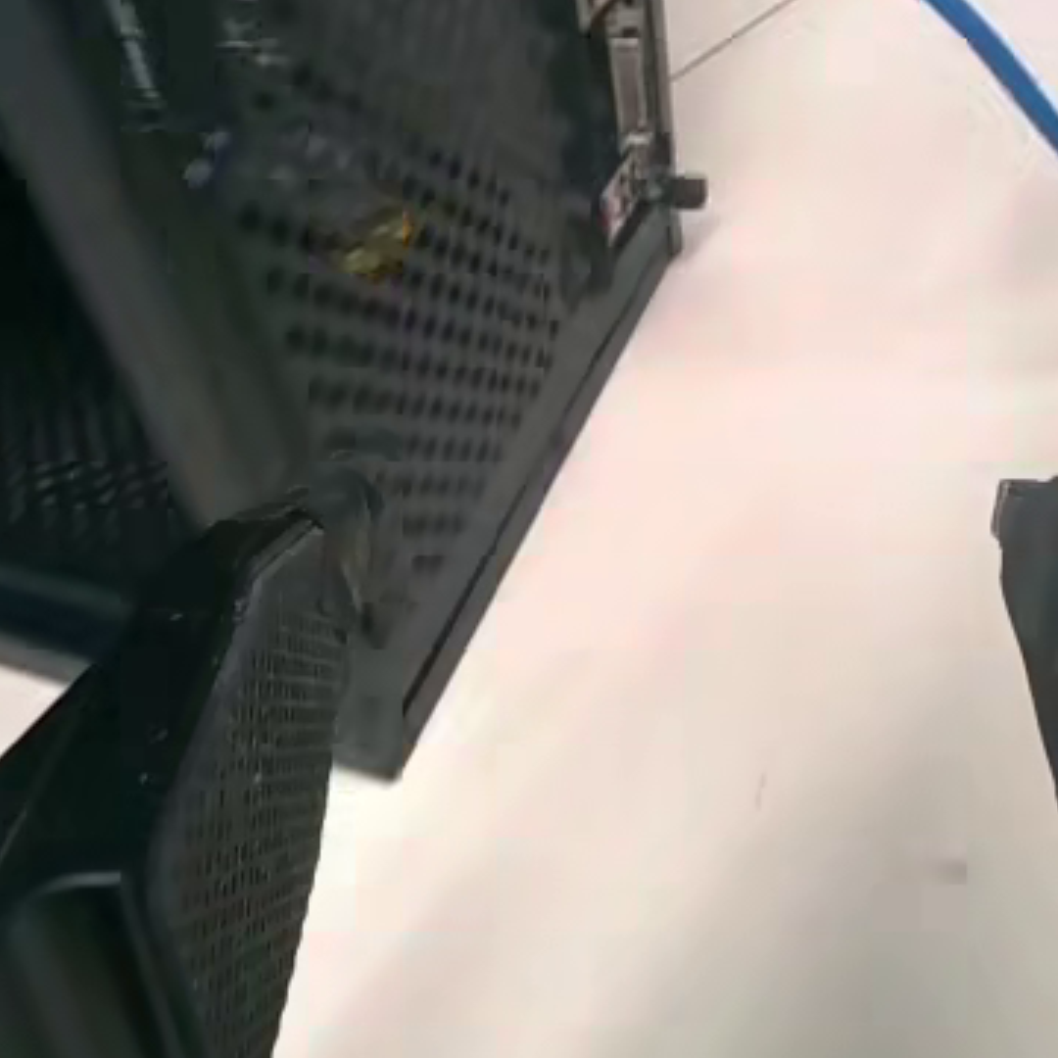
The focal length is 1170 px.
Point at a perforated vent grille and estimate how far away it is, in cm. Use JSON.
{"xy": [242, 833], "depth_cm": 7.2}
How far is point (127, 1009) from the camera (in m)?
0.061
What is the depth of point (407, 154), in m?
0.191
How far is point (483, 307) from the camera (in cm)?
22.9
